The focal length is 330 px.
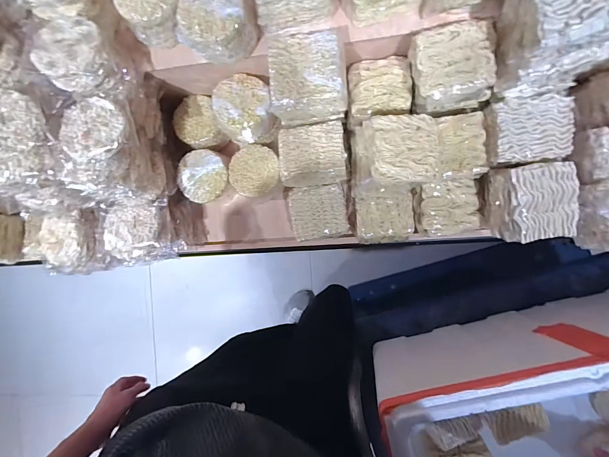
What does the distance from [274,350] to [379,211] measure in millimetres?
397

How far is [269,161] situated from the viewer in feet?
2.318

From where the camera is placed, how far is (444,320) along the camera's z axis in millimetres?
740

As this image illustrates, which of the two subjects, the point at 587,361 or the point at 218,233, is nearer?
the point at 587,361

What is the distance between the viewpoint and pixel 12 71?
55.6cm

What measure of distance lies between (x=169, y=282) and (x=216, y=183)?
1000 millimetres

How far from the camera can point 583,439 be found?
0.684 meters

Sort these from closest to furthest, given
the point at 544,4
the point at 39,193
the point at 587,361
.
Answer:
the point at 544,4, the point at 587,361, the point at 39,193

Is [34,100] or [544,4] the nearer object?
[544,4]

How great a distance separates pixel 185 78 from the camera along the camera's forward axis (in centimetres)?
66.7

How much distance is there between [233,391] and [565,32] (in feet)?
2.615

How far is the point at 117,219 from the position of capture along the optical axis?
0.686 m

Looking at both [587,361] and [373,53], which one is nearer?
[587,361]

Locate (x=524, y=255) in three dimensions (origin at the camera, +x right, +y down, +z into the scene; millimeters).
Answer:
(705, 87, 1046)

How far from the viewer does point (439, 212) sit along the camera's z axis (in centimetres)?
66.5

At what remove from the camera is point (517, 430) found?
2.025 feet

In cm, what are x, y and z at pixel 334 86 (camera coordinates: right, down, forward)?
(4.9, -23.0, 52.8)

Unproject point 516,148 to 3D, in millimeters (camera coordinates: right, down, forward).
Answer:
(363, -137, 559)

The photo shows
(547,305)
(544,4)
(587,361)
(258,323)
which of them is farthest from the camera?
(258,323)

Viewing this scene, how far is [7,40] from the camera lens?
0.555 metres

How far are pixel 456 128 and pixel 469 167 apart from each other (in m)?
0.073

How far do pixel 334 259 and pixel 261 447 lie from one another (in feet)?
3.267

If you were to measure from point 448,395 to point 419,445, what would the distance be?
32.2 cm
